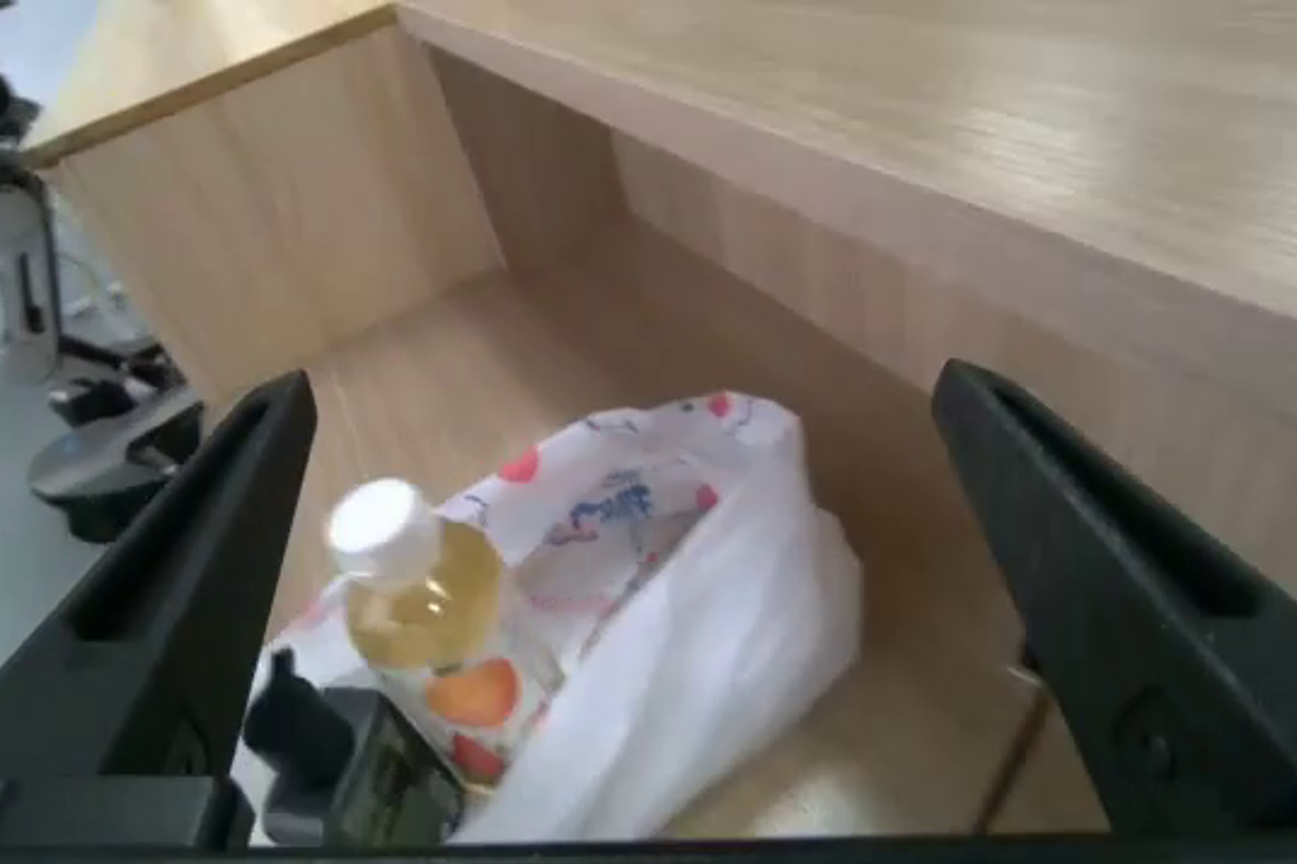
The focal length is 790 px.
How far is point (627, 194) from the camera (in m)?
0.79
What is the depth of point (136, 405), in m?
1.72
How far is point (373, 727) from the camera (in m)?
0.32
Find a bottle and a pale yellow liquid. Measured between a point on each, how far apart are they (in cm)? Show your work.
Bottle: pixel (473, 678), depth ≈ 32.4 cm
Pale yellow liquid: pixel (419, 620), depth ≈ 30.4 cm
Difference across the image ≈ 3.4 cm
Depth difference = 32.4 - 30.4 = 2.0 cm
Total distance = √(difference across the image² + depth difference²) = √(3.4² + 2.0²) = 3.9 cm
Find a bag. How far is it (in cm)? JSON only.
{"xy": [688, 572], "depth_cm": 33.9}
